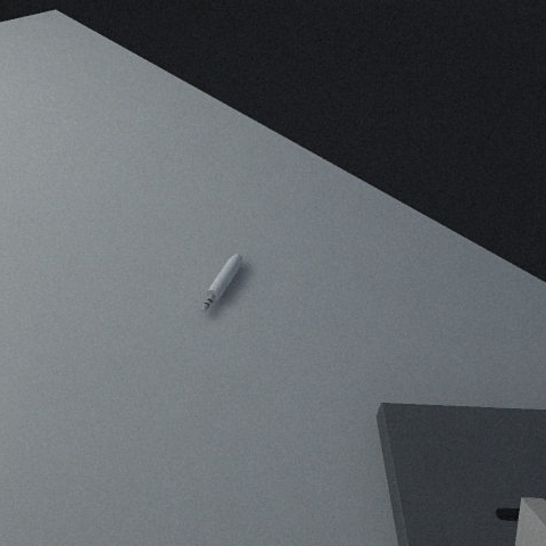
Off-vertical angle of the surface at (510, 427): 90°
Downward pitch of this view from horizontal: 42°
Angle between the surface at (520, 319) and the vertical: 90°
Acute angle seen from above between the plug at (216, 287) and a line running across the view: 70°
